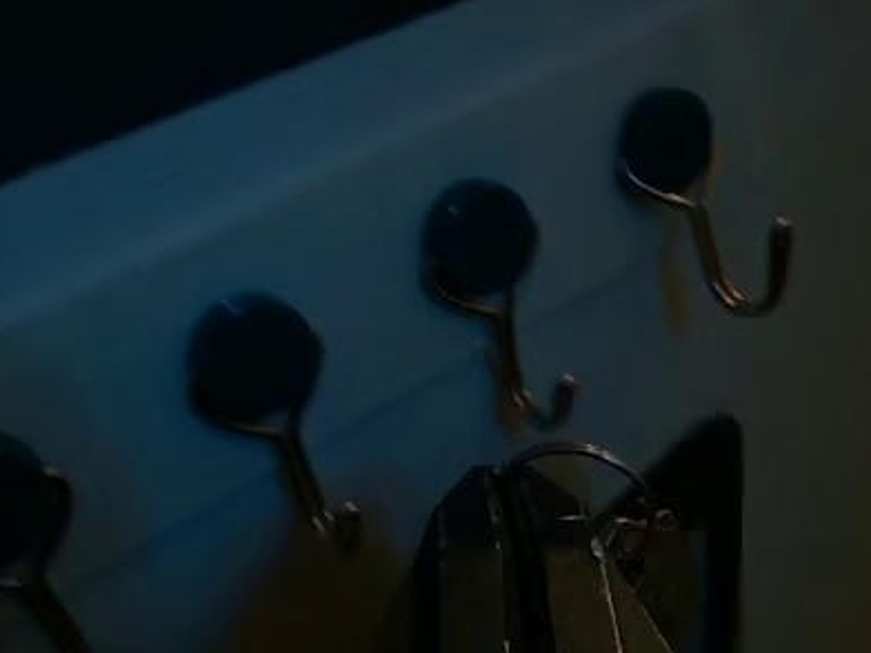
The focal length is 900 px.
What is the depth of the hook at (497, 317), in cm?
15.1
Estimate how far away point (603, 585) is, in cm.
8.5
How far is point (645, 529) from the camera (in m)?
0.16
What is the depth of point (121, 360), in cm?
11.4
